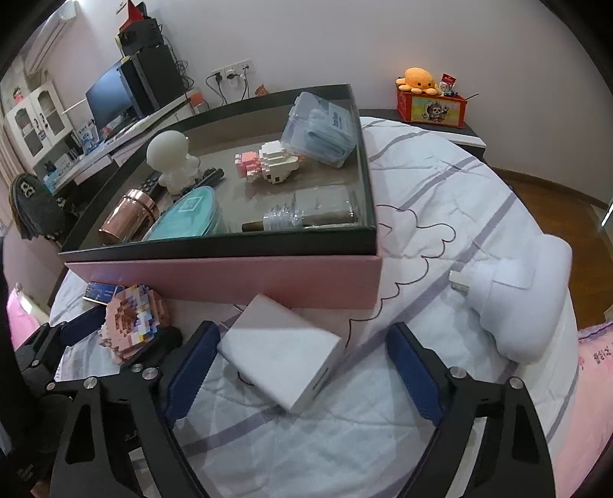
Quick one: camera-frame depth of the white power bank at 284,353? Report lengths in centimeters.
9.7 centimeters

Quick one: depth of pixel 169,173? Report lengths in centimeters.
20.5 centimeters

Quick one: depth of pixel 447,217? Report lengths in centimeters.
14.5 centimeters

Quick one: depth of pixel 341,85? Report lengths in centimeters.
21.0 centimeters

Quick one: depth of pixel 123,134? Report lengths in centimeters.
76.4 centimeters

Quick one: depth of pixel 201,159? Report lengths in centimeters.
27.2 centimeters

